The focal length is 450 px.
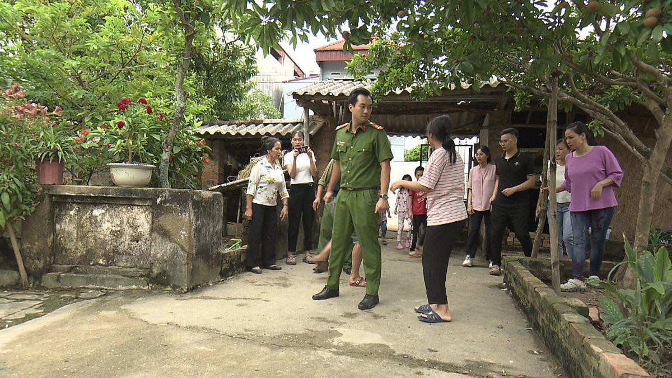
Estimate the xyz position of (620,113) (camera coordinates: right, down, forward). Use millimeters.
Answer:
(5082, -1339, 8016)

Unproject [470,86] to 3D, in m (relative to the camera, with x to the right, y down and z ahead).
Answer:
(2.03, -1.54, 6.77)

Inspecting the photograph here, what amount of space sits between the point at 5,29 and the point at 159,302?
4.70m

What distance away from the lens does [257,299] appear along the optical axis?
4.06 meters

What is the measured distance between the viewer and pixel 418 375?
246cm

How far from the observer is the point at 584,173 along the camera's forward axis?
14.0ft

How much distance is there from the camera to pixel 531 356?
9.27ft

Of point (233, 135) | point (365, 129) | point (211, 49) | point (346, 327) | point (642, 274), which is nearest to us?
point (642, 274)

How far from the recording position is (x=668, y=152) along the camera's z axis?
7652 millimetres

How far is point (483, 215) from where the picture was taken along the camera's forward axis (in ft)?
20.4

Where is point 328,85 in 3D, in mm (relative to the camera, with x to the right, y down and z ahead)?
(-145, -1982, 8594)

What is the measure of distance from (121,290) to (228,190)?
3.89 m

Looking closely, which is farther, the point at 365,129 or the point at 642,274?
the point at 365,129

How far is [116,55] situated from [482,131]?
21.0 ft

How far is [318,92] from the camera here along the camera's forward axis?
24.2ft

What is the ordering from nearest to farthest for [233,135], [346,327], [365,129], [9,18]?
[346,327], [365,129], [9,18], [233,135]

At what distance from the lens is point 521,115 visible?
864cm

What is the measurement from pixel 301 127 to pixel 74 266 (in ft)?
19.5

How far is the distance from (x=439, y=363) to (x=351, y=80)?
287 inches

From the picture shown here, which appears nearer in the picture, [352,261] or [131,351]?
[131,351]

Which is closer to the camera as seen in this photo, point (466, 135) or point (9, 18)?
point (9, 18)

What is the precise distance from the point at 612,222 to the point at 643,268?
6.35 meters

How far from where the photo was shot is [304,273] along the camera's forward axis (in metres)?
5.41
